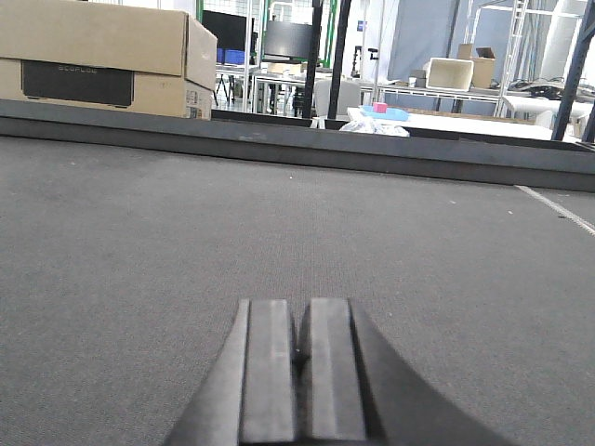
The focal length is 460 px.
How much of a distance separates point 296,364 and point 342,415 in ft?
0.052

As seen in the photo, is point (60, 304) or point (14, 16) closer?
point (60, 304)

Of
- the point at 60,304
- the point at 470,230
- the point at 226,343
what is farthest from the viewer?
the point at 470,230

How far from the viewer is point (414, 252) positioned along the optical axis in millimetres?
593

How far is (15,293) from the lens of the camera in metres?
0.421

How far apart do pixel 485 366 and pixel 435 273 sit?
0.556 ft

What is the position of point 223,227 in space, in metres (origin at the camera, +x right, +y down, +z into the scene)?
(-0.098, 0.025, 0.615)

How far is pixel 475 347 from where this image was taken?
0.404 meters

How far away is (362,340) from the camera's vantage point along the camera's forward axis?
0.323 feet

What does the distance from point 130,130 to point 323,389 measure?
0.984 meters

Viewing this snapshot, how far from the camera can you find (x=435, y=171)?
969 millimetres

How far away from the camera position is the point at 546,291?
0.518 metres

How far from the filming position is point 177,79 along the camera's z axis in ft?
3.175

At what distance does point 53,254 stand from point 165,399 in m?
0.268

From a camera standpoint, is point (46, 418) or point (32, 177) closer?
point (46, 418)

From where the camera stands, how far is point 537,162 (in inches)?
37.03

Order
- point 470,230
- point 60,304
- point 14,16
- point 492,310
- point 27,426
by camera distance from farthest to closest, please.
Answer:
1. point 14,16
2. point 470,230
3. point 492,310
4. point 60,304
5. point 27,426

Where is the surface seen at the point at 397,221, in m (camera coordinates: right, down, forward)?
(0.152, 0.020, 0.697)

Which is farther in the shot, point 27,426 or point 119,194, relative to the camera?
point 119,194

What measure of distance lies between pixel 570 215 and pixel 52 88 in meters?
1.037

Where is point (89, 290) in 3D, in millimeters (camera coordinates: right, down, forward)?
(-194, 77, 436)

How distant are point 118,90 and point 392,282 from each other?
749 millimetres

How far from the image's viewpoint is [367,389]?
0.272 feet
